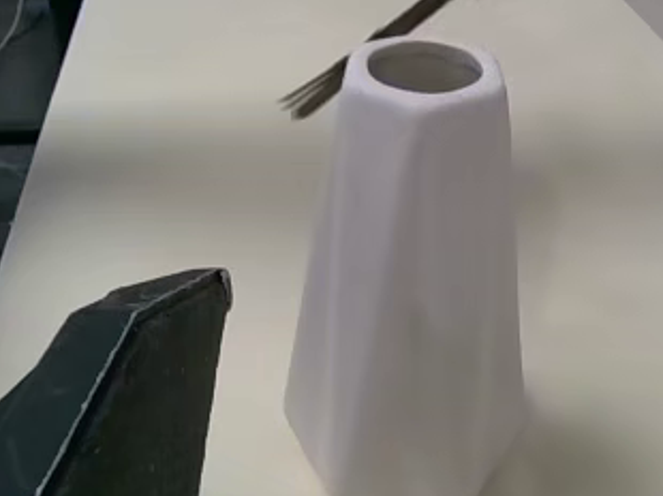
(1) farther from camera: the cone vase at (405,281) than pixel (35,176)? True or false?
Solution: False.
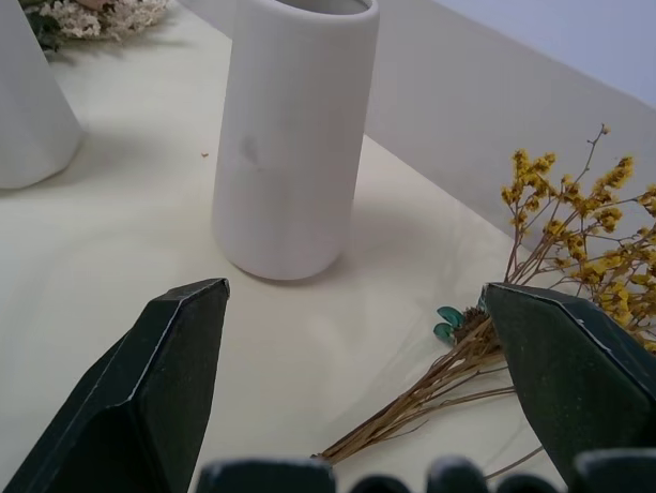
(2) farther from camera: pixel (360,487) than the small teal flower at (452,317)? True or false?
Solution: False.
